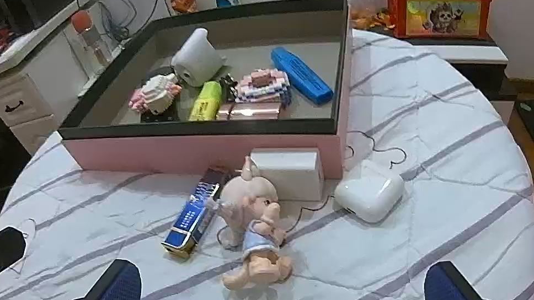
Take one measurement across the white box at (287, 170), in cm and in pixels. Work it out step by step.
Physical size ≈ 4.0 cm
Endpoints: (287, 148), (287, 200)
Size in pixels = 200 - 148 = 52 px
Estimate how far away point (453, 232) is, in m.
0.21
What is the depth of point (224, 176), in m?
0.28
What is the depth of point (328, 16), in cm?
39.0
